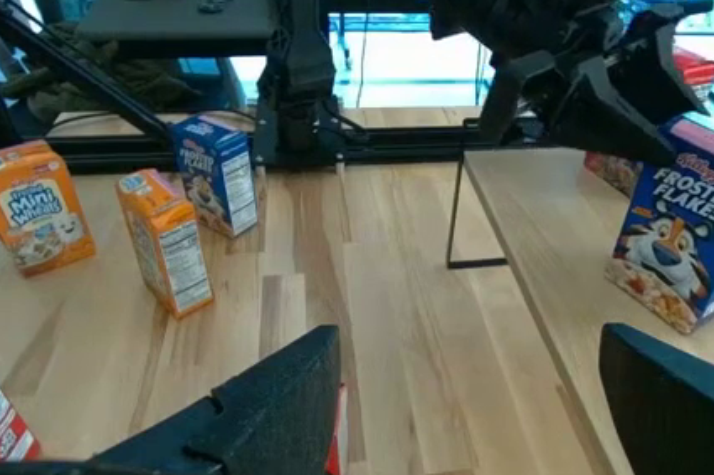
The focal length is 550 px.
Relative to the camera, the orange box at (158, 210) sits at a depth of 465 mm.
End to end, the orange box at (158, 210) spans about 140 mm.
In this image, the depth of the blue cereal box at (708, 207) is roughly 326 mm.
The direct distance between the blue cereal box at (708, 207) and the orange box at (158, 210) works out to 423 mm.
